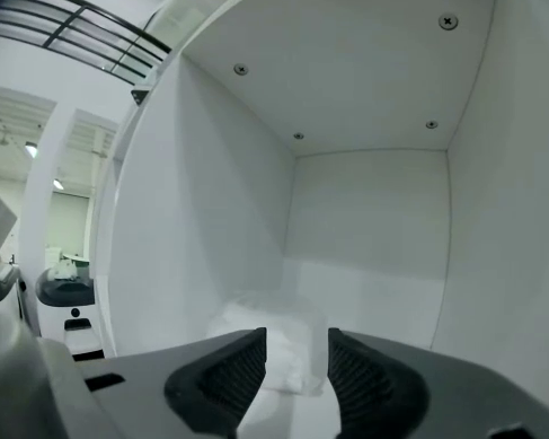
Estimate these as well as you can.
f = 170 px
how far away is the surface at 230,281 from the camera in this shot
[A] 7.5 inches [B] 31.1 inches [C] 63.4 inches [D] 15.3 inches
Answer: A
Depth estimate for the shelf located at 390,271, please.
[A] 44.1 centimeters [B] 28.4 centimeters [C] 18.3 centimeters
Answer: C
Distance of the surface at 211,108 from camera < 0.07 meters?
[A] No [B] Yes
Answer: A
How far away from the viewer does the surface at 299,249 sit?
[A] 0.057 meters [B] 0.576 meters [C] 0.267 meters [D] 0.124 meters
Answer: C
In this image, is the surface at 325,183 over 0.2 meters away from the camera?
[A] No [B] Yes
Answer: B
